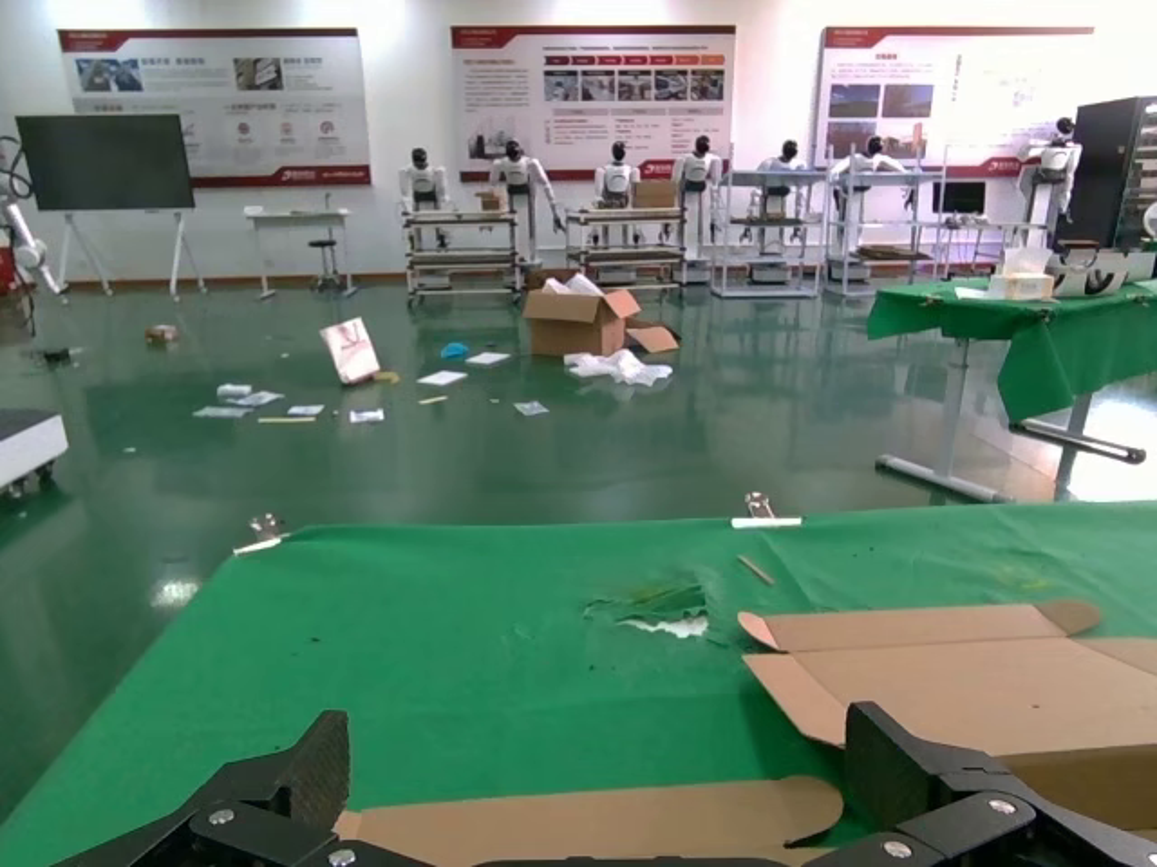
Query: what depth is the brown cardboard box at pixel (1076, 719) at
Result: 42.2 cm
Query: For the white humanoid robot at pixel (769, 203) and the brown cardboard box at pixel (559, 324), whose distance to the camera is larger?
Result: the white humanoid robot
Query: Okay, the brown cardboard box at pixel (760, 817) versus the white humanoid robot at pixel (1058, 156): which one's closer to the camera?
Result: the brown cardboard box
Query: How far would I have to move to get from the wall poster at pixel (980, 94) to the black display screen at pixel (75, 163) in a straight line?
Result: 818.1 cm
